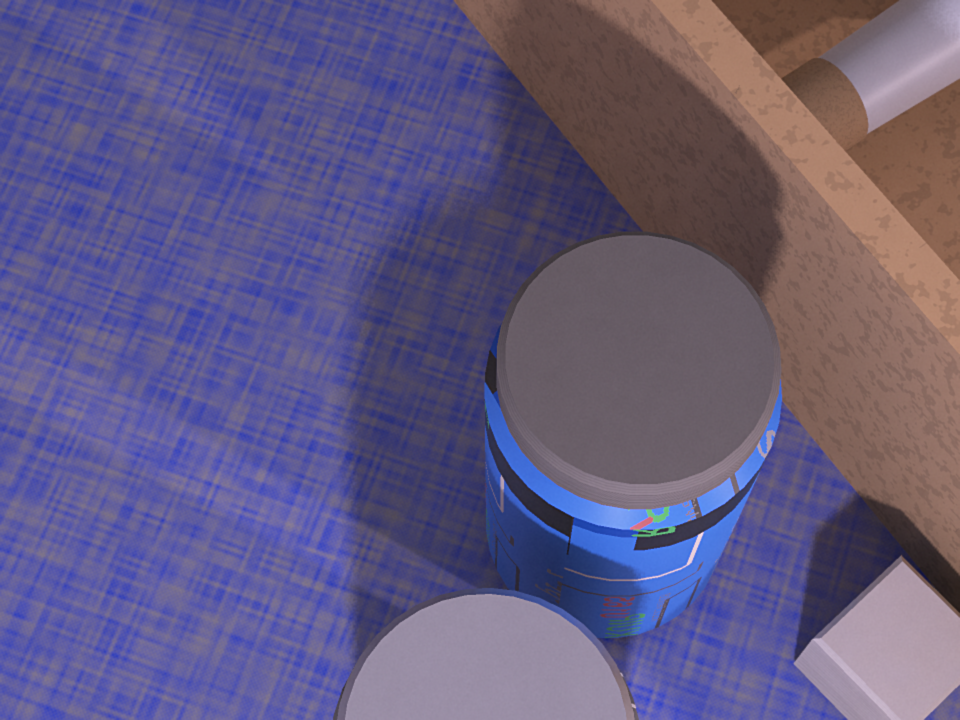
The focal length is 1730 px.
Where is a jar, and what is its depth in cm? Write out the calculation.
Position in the image: (626, 426)
Edges: (486, 366), (751, 489)
Apparent size = √((751 − 486)² + (489 − 366)²) = 292 px
Real size ≈ 7.1 cm
Distance from the camera = focal length × real size / apparent size = 1730 × 7.1 / 292 = 42.1 cm
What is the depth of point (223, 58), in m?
0.599
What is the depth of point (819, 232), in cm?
45.7
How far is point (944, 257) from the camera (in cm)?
56.6
